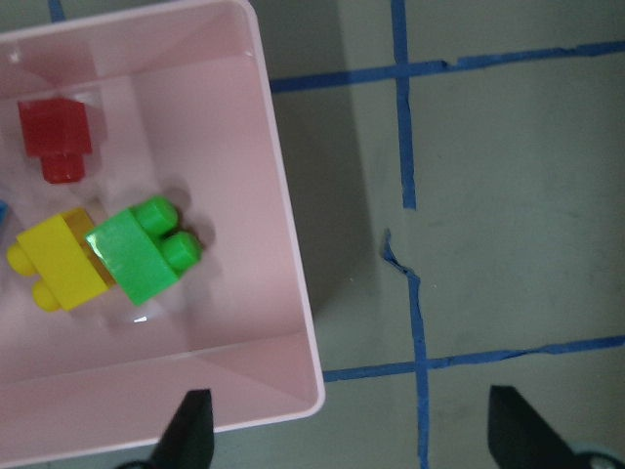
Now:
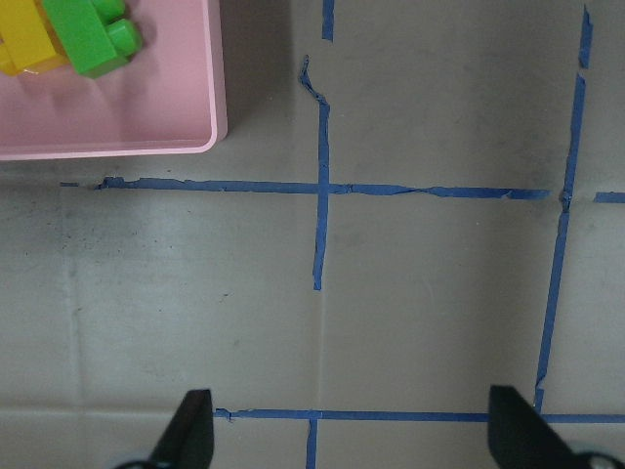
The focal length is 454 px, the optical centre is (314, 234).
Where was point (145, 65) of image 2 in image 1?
[204, 267]
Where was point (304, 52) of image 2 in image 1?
[384, 225]
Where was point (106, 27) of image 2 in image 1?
[161, 248]
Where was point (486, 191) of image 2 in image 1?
[605, 340]
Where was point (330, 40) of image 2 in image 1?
[413, 208]
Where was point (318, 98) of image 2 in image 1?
[406, 271]
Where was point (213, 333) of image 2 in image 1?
out of view
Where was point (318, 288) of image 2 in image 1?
[426, 468]
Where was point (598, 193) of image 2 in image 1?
out of view
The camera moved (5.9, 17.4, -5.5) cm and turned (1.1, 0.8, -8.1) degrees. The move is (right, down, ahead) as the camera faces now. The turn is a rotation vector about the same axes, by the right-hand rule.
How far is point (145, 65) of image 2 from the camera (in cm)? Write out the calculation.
In image 1: (204, 267)
Lens distortion: small
Without the rotation = (204, 267) rotated by (-1.1, -0.8, 8.1) degrees = (193, 260)
Parallax in y = 260 - 65 = 195 px
Pixels from centre = 260 - 234 = 26 px
Depth = (focal length × move down - pixels from centre × move ahead) / parallax = (454 × 17.4 - 26 × (-5.5)) / 195 = (7899.6 - (-143)) / 195 = 8042.6 / 195 = 41.2 cm
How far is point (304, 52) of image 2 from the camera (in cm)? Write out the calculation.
In image 1: (384, 225)
Lens distortion: small
Without the rotation = (384, 225) rotated by (-1.1, -0.8, 8.1) degrees = (377, 243)
Parallax in y = 243 - 52 = 191 px
Pixels from centre = 243 - 234 = 9 px
Depth = (focal length × move down - pixels from centre × move ahead) / parallax = (454 × 17.4 - 9 × (-5.5)) / 191 = (7899.6 - (-49.5)) / 191 = 7949.1 / 191 = 41.6 cm
